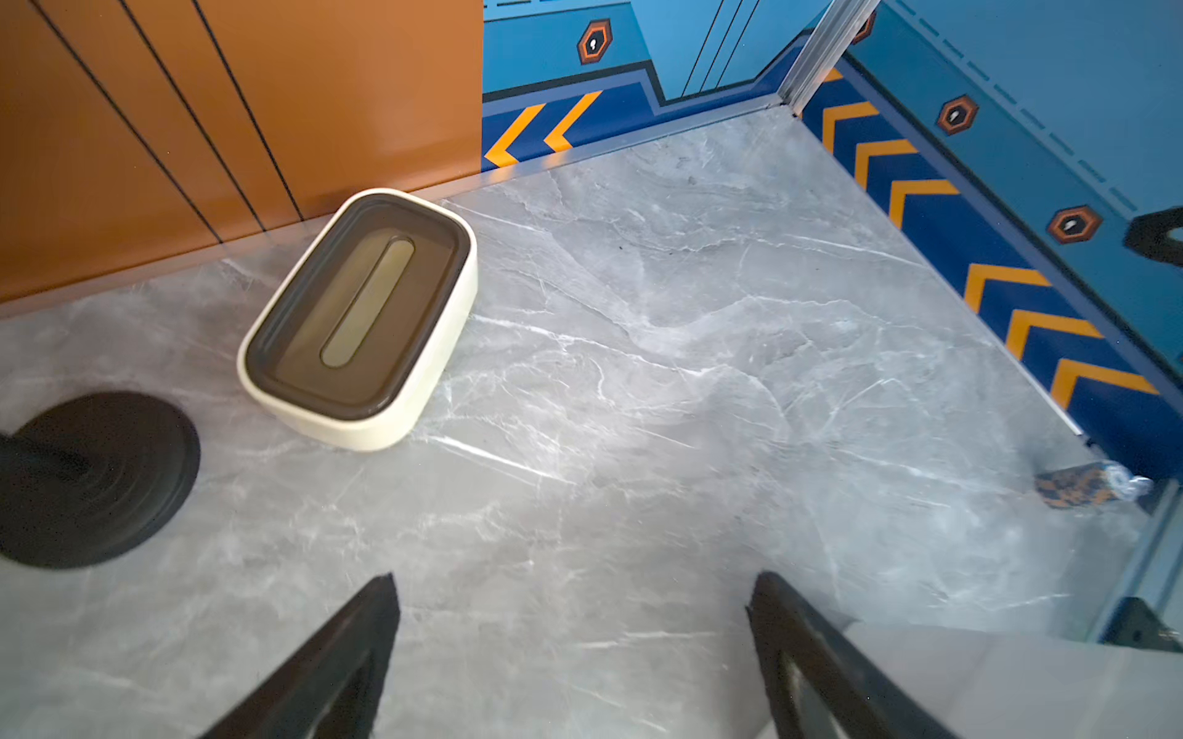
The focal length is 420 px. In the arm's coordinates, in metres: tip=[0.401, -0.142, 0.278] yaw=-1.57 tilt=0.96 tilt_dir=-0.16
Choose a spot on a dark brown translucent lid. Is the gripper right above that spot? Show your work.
Dark brown translucent lid: pixel (347, 327)
Going straight down, the gripper lands at: (508, 591)
Error right in the picture ≈ -0.135 m
Error up in the picture ≈ 0.165 m
Picture right, in the arm's axes = (cos(yaw), sin(yaw)) = (cos(-1.57), sin(-1.57)) = (0.001, -1.000)
Picture up, in the arm's axes = (-sin(yaw), cos(yaw)) = (1.000, 0.001)
Move = error right · picture right + error up · picture up = -0.135 · (0.001, -1.000) + 0.165 · (1.000, 0.001) = (0.165, 0.135) m
Goal = tip + move = (0.401, -0.142) + (0.165, 0.135) = (0.566, -0.007) m
Distance to move = √(0.165² + 0.135²) = 0.213 m
Lined up (within 0.02 m)? 0.213 ≥ 0.02, so no
